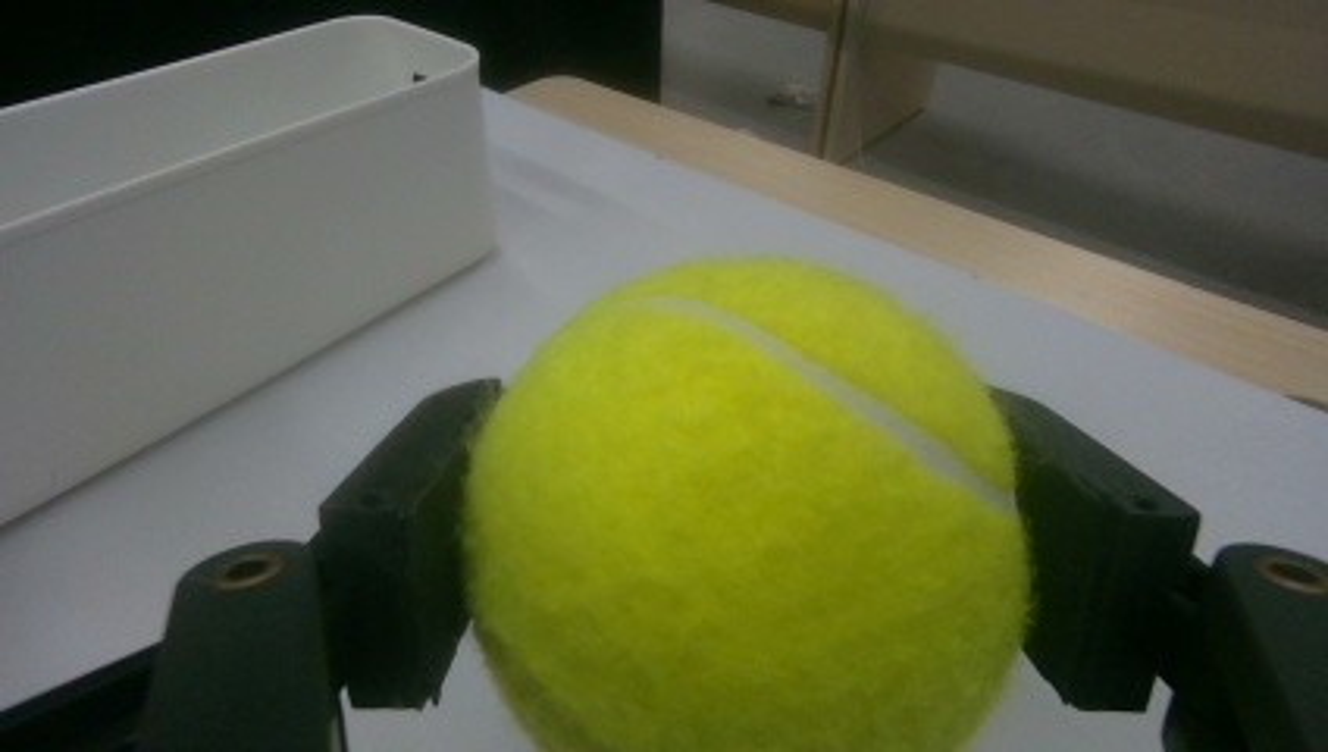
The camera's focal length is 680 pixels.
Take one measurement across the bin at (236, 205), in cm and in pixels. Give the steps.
Real size ≈ 13.7 cm
Edges: (178, 64), (263, 379)
Size in pixels = √((263 - 178)² + (379 - 64)²) = 326 px
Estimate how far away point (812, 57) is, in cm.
232.3
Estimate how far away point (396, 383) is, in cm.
28.0
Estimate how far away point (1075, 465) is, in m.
0.075
